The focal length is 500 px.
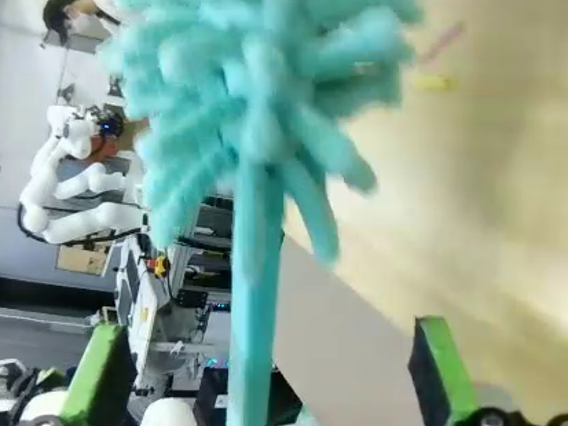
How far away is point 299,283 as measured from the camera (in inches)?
38.26

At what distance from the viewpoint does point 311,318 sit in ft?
3.004

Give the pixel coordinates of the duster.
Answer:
(261,33)

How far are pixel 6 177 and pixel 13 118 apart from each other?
724 millimetres

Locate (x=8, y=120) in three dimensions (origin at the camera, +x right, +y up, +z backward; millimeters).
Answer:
(-3166, 1053, -5046)

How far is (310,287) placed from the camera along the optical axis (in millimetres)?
936

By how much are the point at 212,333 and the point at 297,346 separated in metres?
1.810

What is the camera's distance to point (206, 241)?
7.727 feet

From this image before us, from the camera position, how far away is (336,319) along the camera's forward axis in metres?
0.846

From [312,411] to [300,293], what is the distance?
23.3cm

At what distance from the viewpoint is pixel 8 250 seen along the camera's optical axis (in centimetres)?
550.6

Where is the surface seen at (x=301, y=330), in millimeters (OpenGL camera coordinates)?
(35, -227, -942)

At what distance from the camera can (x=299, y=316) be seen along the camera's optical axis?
0.955 meters

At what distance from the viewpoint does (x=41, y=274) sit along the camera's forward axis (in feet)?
18.750
